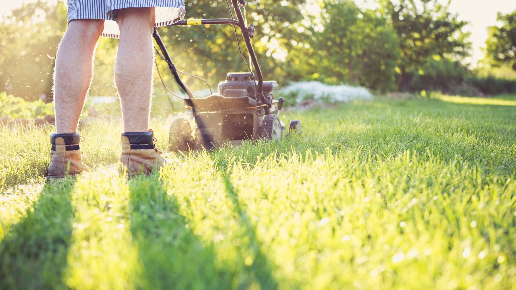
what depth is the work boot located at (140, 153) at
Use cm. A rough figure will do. Approximately 187 centimetres
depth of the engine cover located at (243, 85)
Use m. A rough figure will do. Approximately 2.75 metres
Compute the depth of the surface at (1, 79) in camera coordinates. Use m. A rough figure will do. Approximately 4.03 metres
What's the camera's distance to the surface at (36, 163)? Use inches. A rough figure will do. Approximately 81 inches
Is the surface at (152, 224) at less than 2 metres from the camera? Yes
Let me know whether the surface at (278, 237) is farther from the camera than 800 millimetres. Yes
